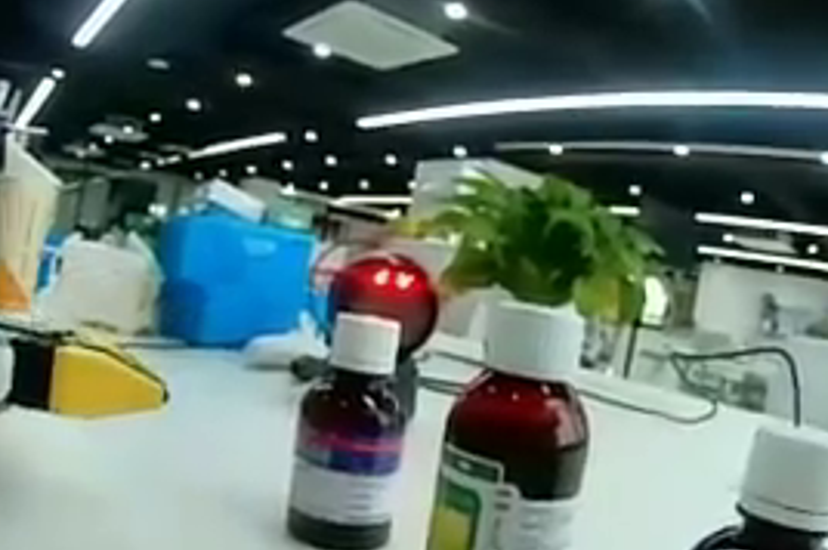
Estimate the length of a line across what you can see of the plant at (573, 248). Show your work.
True size ≈ 33.3 cm
Endpoints: (436, 216), (653, 267)
Apparent size = sqrt((653 - 436)^2 + (267 - 216)^2) = 223 px
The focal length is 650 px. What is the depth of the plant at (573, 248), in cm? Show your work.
Depth = focal length * true size / apparent size = 650 * 33.3 / 223 = 97.1 cm
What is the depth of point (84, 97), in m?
5.211
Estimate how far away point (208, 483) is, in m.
0.312
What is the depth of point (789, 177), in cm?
480.2
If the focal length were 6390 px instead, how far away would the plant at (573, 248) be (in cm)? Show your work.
Depth = focal length * true size / apparent size = 6390 * 33.3 / 223 = 954.2 cm
